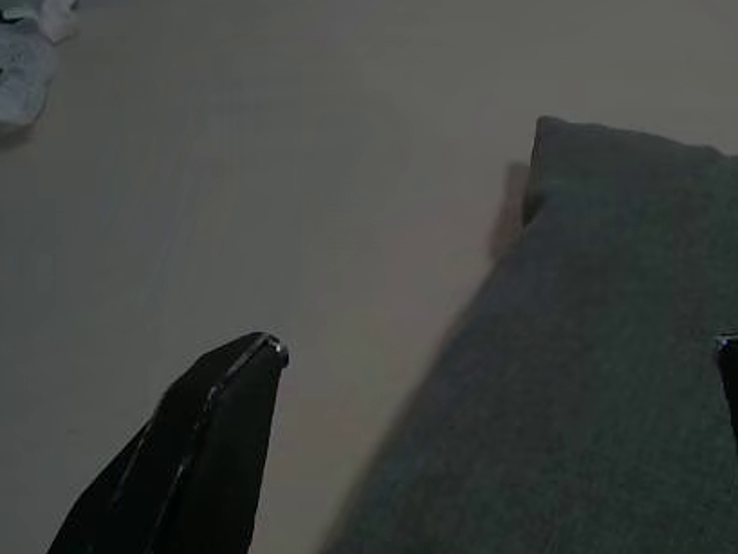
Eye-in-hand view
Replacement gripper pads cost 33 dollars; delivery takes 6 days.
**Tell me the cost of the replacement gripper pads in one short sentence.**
The replacement gripper pads cost 33 dollars.

**What's the distance from my viewpoint to the spot @ (679, 424) in mm?**
268mm.

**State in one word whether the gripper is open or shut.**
Open

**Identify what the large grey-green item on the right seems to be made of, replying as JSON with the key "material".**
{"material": "fabric"}

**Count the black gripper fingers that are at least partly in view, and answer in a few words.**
Two gripper fingers

